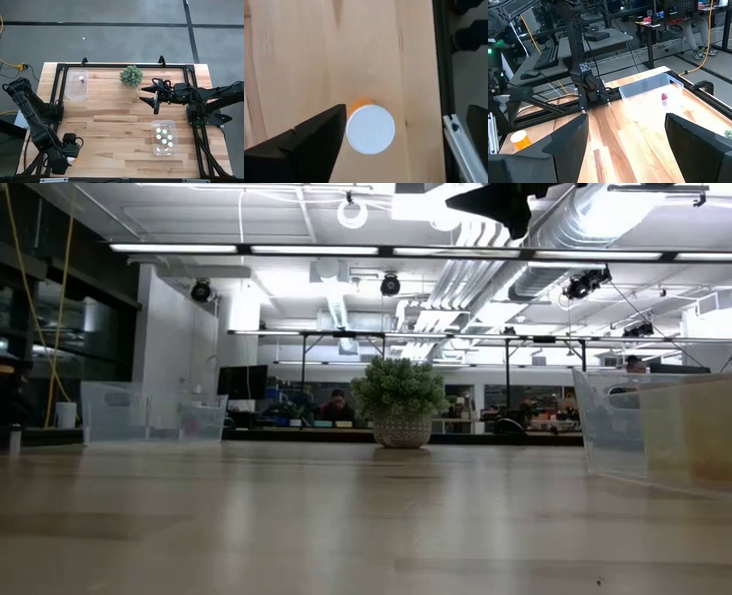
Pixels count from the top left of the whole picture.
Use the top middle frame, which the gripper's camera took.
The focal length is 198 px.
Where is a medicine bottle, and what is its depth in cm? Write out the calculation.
Location: (370, 128)
Opposite edges: (365, 154), (375, 102)
Size in pixels = sqrt((375 - 365)**2 + (154 - 102)**2) = 53 px
Real size ~ 5.0 cm
Distance from the camera = focal length * real size / size in pixels = 198 * 5.0 / 53 = 18.7 cm
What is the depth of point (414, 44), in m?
0.268
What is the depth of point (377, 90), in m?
0.259
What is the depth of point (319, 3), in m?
0.233
